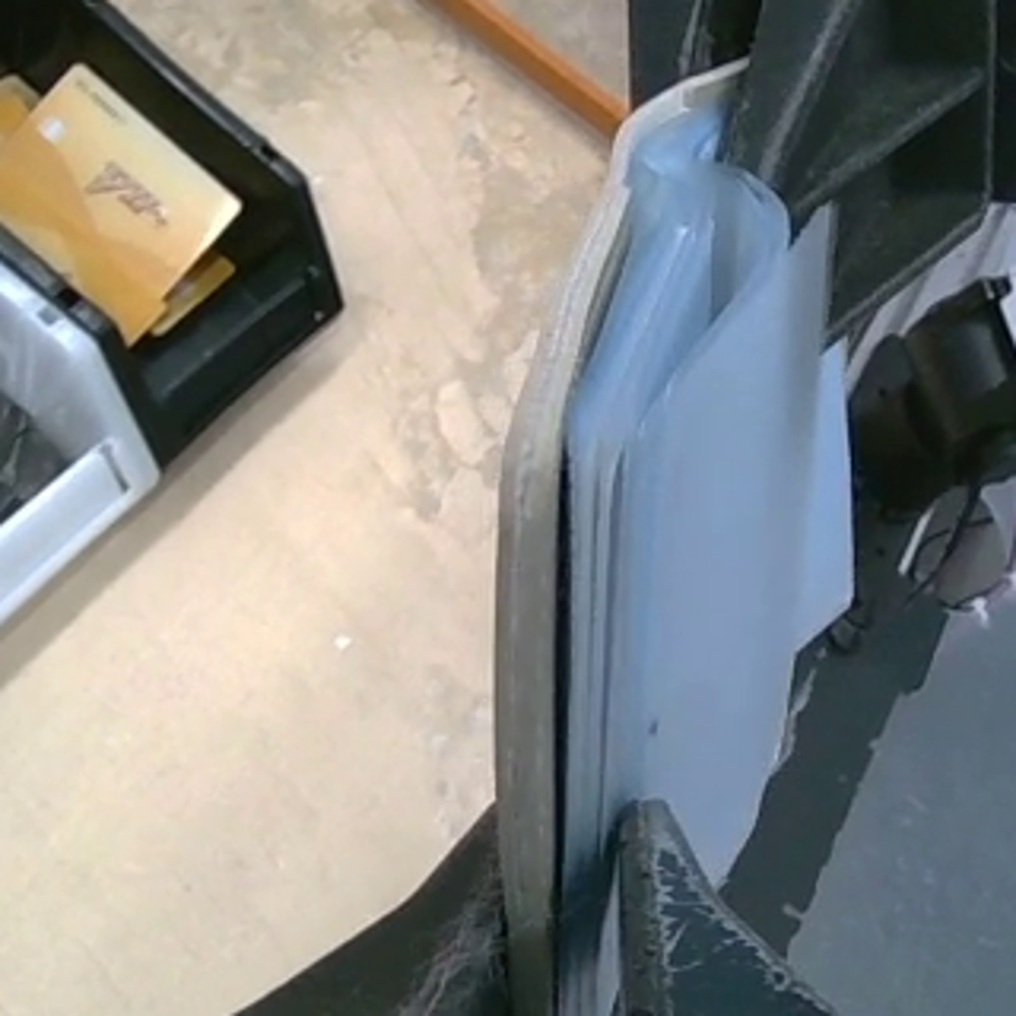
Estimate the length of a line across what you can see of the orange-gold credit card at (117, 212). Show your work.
Physical size: about 8.7 cm
Edges: (19, 124), (185, 272)
Apparent size = sqrt((185 - 19)^2 + (272 - 124)^2) = 222 px
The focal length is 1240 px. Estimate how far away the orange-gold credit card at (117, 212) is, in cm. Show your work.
Distance from the camera = focal length * physical size / apparent size = 1240 * 8.7 / 222 = 48.6 cm
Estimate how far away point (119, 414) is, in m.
0.454
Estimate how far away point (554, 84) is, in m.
0.691
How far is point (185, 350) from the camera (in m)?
0.508
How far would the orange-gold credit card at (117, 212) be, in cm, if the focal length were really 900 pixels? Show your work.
Distance from the camera = focal length * physical size / apparent size = 900 * 8.7 / 222 = 35.3 cm
